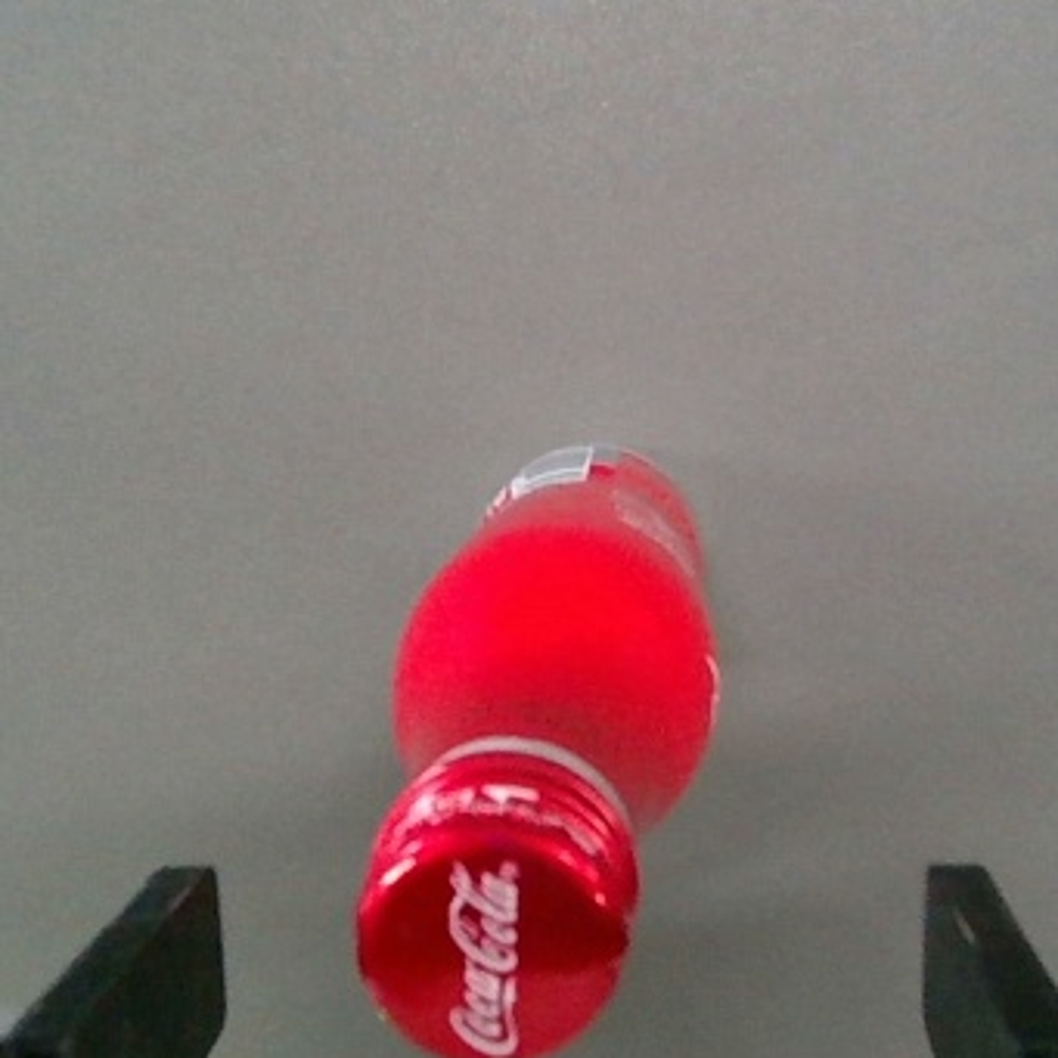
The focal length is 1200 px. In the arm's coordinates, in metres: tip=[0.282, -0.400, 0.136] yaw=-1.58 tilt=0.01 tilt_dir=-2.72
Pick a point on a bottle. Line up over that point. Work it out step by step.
Bottle: pixel (553, 674)
Spot straight below the gripper: (559, 886)
Error right in the image ≈ 0.001 m
Error up in the image ≈ 0.028 m
Image right, in the arm's axes = (cos(yaw), sin(yaw)) = (cos(-1.58), sin(-1.58)) = (-0.009, -1.000)
Image up, in the arm's axes = (-sin(yaw), cos(yaw)) = (1.000, -0.009)
Move = error right × image right + error up × image up = 0.001 × (-0.009, -1.000) + 0.028 × (1.000, -0.009) = (0.028, -0.001) m
Goal = tip + move = (0.282, -0.400) + (0.028, -0.001) = (0.310, -0.401) m
Length of the move = √(0.028² + (-0.001)²) = 0.028 m
Lined up to begin with (within 0.02 m)? 0.028 ≥ 0.02, so no
